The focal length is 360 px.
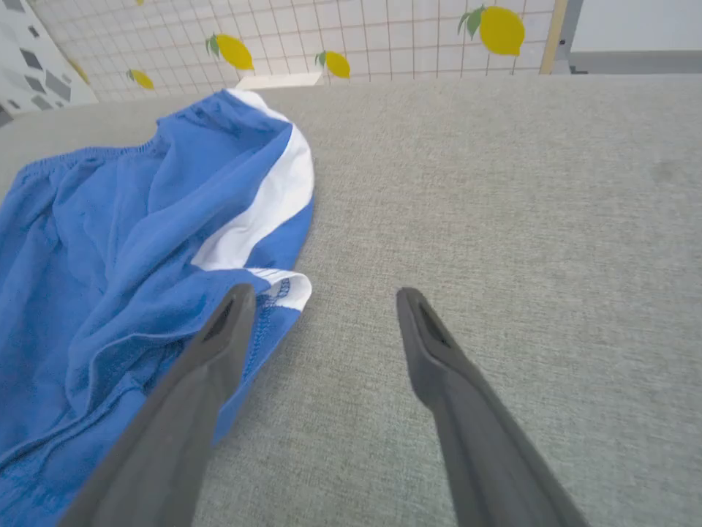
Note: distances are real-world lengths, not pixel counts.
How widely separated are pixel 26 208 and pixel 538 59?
0.83 meters

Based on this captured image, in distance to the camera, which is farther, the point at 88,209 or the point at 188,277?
the point at 88,209

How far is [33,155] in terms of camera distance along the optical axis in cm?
35.0

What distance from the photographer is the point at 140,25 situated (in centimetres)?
83.4

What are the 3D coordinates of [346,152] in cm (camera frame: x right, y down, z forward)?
(-0.3, -8.0, 26.2)

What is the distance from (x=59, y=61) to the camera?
974mm

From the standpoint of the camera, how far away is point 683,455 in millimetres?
133

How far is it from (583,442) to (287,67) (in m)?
0.91

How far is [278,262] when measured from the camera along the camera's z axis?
19.6 centimetres

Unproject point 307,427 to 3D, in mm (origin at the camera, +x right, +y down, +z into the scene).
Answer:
(-18, 70, 153)

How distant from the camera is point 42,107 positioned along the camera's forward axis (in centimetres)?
116.1

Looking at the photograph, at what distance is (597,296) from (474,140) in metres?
0.13

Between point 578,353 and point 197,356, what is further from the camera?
point 578,353

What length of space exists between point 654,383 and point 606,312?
3.2cm

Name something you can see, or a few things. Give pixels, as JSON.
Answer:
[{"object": "shorts", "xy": [122, 241]}]

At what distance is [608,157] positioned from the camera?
22.5cm

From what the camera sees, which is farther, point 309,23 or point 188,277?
point 309,23

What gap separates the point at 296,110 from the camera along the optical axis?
0.32 meters
